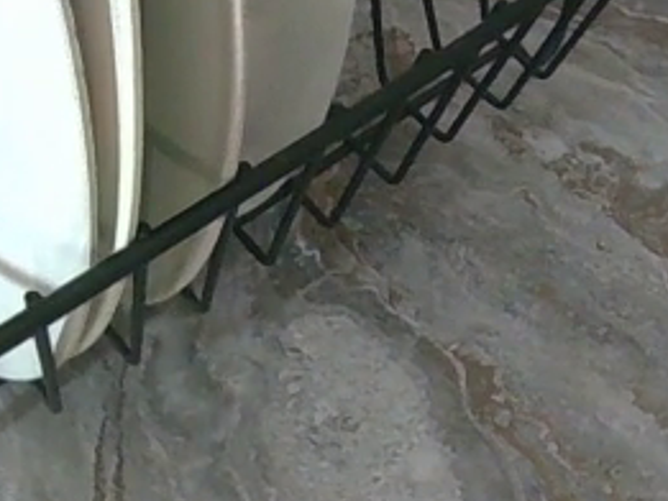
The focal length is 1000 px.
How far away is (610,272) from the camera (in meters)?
0.33

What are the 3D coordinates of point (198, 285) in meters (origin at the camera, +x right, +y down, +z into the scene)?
(-0.044, 0.012, 0.331)

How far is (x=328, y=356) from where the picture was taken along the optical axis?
12.40 inches

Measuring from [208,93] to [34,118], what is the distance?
0.03m

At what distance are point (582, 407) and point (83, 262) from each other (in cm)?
16.8

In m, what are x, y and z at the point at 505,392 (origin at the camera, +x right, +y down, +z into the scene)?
(0.053, 0.044, 0.305)

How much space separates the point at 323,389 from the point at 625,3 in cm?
21.3

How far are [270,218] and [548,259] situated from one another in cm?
9.6

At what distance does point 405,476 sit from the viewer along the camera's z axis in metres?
0.29

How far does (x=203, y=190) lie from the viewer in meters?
0.21

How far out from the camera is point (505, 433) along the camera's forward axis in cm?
29.7

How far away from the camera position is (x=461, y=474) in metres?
0.29

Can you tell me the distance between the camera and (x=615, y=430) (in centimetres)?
29.6

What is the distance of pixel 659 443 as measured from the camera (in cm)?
29.4

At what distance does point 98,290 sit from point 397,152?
0.19 m

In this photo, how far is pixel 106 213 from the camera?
19.8cm

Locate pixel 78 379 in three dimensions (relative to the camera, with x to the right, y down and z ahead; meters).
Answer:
(-0.079, 0.041, 0.312)

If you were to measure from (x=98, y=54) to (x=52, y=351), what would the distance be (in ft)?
0.26
